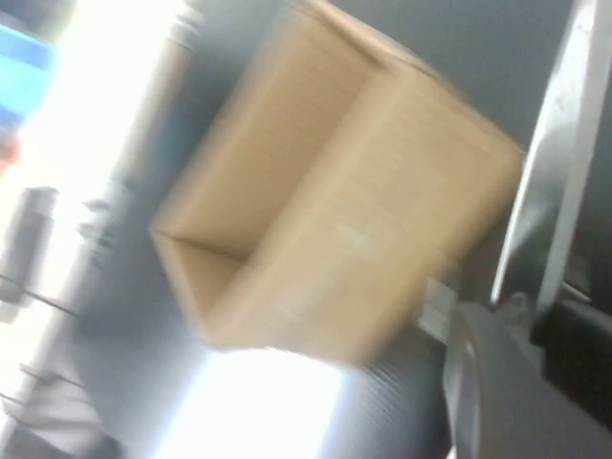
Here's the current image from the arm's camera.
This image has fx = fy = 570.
1. How far away does the point at (514, 407) sit from the point where this was shot in meters?
0.074 m
2. What depth would a depth sensor at the camera report for the point at (136, 331) in meters?
0.725 m
3. I'm trying to figure out if the point at (571, 332) or the point at (121, 367) is closer to the camera. Which?
the point at (571, 332)
4. Estimate how far the point at (571, 332) lies from the point at (607, 339) in the physical scene. I need it in meters.
0.006 m
5. What is the distance between the camera and the point at (566, 321) in meters?
0.106 m
